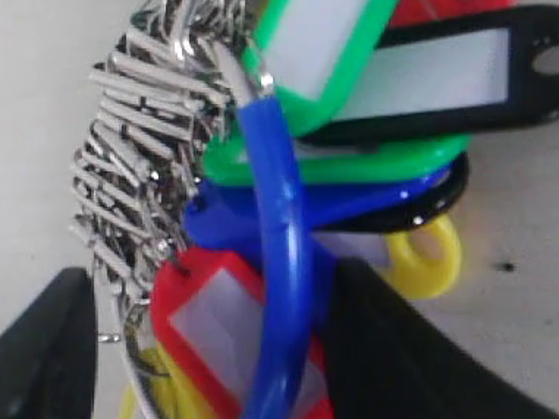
Along the viewing direction, how far away is the red tag near column 229, row 339? (Unit: inches)
=> 4.9 inches.
Is the point at column 258, row 50 less than 2 inches from the camera?
=> No.
Find out if the point at column 413, row 100 is farther than 2 inches from the camera
=> Yes.
Judging from the image, how far is the point at column 462, row 286 from the red tag near column 229, row 339? (Unit: inches)
=> 1.5 inches.
For this image, is the point at column 468, row 21 less than 2 inches away from the camera?
=> No.
